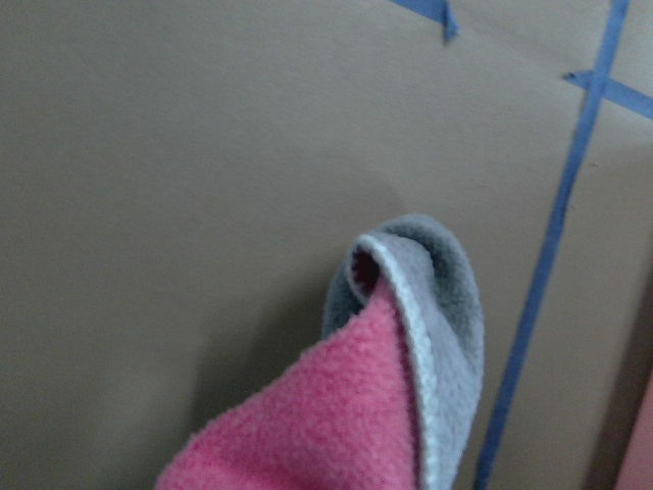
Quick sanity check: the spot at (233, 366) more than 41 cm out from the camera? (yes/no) No
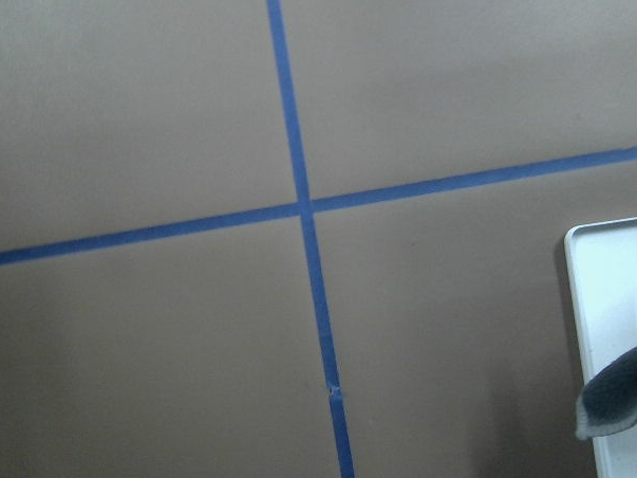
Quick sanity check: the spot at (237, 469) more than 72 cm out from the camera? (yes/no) No
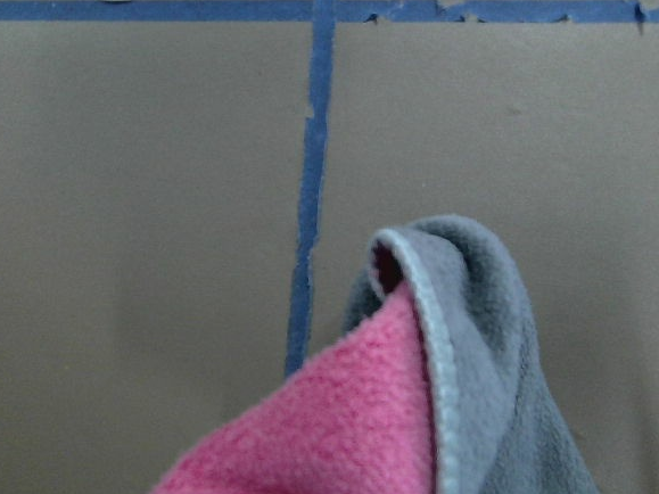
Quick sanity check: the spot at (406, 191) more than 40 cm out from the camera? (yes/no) No
